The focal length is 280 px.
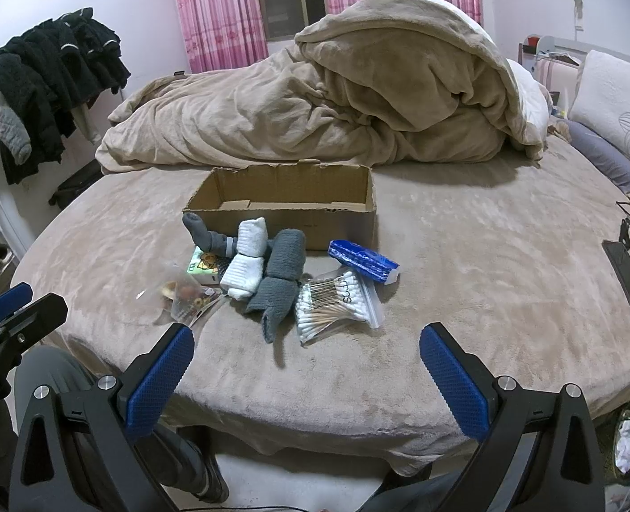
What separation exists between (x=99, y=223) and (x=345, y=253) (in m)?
0.545

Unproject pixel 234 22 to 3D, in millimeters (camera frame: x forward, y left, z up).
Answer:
(1932, 789, 2340)

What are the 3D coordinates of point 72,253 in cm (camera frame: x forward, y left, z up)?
(40.6, 50.0, -0.1)

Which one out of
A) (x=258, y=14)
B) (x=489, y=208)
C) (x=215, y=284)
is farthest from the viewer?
(x=258, y=14)

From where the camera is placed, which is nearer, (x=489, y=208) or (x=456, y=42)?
(x=456, y=42)

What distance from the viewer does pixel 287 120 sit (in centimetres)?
48.6

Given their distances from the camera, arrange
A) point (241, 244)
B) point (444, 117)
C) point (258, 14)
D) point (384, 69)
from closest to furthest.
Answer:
point (241, 244) → point (384, 69) → point (444, 117) → point (258, 14)

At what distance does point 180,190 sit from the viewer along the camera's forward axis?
1.761 feet

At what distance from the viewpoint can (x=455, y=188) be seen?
1.494ft

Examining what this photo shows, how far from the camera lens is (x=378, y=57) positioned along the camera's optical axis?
1.147 feet

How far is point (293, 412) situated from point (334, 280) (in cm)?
14.0

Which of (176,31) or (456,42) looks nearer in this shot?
(456,42)

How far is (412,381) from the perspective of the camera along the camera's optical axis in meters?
0.228

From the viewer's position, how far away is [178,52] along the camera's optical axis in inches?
81.84

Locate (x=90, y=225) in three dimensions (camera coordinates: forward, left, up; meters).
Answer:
(0.470, 0.510, 0.063)

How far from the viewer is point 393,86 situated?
386 millimetres

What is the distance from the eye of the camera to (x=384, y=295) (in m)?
0.299

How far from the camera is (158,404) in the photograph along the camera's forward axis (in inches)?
2.89

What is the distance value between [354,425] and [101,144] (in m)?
1.072

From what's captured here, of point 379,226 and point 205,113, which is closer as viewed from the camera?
point 379,226

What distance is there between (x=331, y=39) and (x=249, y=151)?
28.9 centimetres

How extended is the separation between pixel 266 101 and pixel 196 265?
1.165 feet

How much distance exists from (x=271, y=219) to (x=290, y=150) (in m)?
0.264
